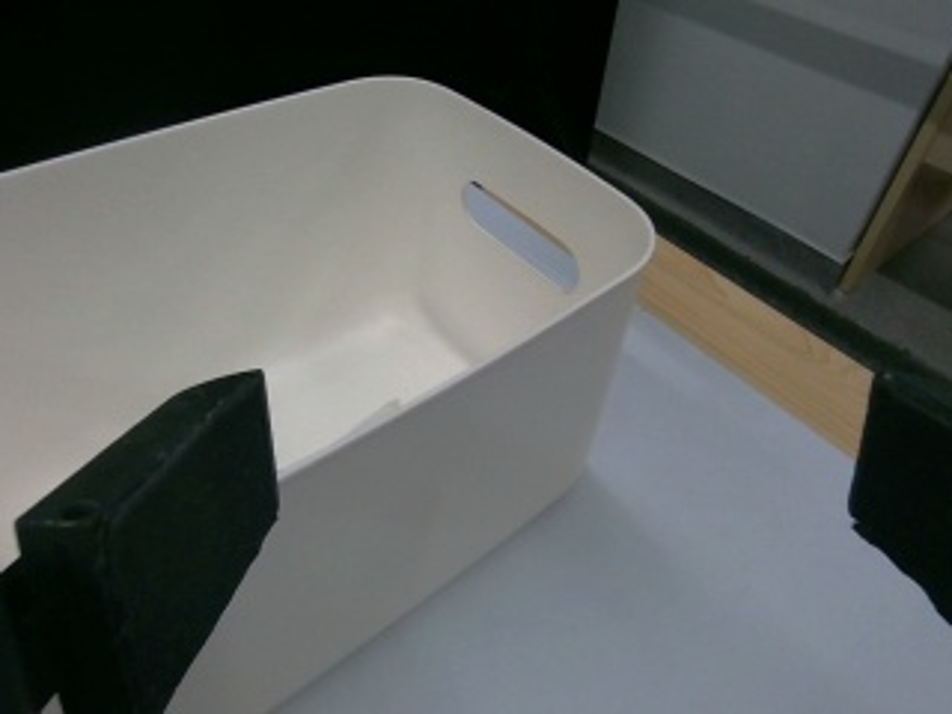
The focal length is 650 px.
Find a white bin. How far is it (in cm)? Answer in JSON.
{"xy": [254, 239], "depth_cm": 31.8}
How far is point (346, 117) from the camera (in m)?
0.306
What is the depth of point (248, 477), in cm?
8.4
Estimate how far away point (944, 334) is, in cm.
135.1
